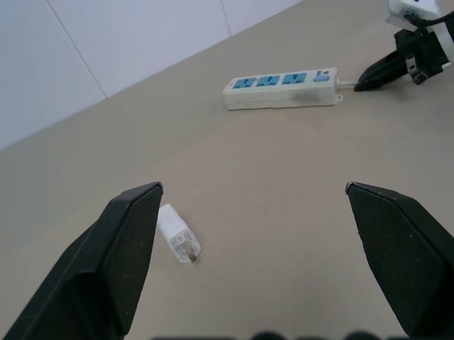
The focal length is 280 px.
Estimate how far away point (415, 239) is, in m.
0.066
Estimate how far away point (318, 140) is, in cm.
34.0
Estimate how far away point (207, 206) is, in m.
0.307
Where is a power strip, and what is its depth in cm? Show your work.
Position in the image: (313, 88)
Opposite edges: (224, 96), (337, 86)
Span in the image = √((337 − 224)² + (96 − 86)²) = 113 px
Physical span ≈ 16.8 cm
Distance = focal length × physical span / span in the image = 280 × 16.8 / 113 = 41.6 cm
